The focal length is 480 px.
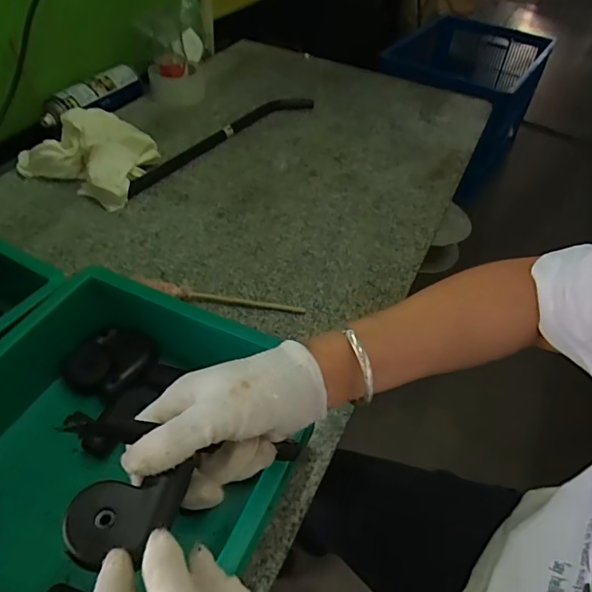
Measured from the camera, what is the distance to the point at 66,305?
18.71 inches

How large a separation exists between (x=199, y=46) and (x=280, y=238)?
1.958 ft

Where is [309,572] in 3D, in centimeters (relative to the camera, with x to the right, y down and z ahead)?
(2.9, 59.9, 104.9)

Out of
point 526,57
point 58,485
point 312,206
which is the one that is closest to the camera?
point 58,485

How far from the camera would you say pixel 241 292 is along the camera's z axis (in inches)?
22.66

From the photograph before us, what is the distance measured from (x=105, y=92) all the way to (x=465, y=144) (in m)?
0.62

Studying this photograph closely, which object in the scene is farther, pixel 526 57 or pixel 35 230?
pixel 526 57

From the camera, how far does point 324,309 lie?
56.1cm

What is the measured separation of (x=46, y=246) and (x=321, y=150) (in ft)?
1.48

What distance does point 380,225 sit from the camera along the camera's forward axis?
26.62 inches

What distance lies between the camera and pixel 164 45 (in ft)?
2.87

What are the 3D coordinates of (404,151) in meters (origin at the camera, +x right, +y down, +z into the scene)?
(0.180, -0.239, 0.802)

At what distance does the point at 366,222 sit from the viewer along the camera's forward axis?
0.68m

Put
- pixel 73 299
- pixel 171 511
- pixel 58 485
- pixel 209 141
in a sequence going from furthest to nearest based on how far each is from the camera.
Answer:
pixel 209 141 → pixel 73 299 → pixel 58 485 → pixel 171 511

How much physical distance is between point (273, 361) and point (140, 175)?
0.49m

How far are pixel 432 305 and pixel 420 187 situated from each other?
0.43m

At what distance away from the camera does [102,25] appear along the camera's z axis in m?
0.88

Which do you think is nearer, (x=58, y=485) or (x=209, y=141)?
(x=58, y=485)

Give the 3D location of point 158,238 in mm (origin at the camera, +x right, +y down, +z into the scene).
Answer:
(-179, -75, 629)

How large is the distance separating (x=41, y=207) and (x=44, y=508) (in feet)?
1.36

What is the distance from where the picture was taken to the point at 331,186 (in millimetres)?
736

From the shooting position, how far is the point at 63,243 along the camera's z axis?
0.60 metres

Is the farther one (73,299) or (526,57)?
(526,57)
